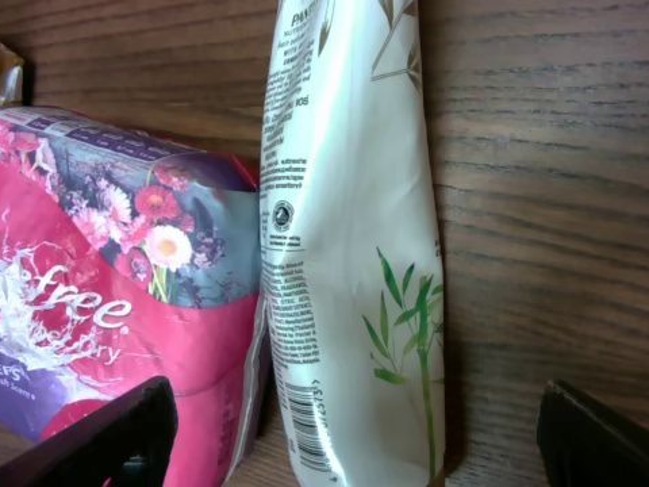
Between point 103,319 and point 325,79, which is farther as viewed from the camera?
point 103,319

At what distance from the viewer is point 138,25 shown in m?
0.20

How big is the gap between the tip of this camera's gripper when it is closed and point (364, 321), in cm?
3.3

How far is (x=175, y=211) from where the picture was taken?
0.415 ft

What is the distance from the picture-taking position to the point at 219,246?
0.424 feet

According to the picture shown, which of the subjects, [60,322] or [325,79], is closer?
[325,79]

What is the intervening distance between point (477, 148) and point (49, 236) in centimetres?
14.1

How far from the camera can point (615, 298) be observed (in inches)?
5.18

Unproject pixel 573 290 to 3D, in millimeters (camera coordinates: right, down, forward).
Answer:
(81, 15, 136)

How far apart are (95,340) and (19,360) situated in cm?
3.6

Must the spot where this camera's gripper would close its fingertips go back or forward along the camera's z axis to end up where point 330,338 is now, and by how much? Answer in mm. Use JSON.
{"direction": "forward", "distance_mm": 24}

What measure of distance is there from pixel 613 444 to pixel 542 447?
0.03 meters

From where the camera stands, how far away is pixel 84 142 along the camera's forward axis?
0.465 feet

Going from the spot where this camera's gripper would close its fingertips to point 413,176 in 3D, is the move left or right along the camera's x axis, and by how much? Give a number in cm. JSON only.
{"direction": "right", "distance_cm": 2.0}

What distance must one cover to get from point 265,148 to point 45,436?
12.9 cm

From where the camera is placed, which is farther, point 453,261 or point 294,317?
point 453,261

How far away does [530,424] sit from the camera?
146 mm

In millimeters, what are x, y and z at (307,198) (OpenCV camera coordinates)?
(-4, -12, 116)

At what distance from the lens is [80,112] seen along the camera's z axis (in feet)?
0.71

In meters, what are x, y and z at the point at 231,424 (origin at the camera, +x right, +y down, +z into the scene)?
(-0.031, 0.061, 0.151)

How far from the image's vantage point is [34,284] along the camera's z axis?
142 mm

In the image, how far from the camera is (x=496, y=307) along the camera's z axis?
0.482 ft

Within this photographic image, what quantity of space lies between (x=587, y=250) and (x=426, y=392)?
6.8cm

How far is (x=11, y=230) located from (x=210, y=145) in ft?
0.25

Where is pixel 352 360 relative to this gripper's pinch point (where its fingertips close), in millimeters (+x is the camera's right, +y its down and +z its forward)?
(1, -2, 26)
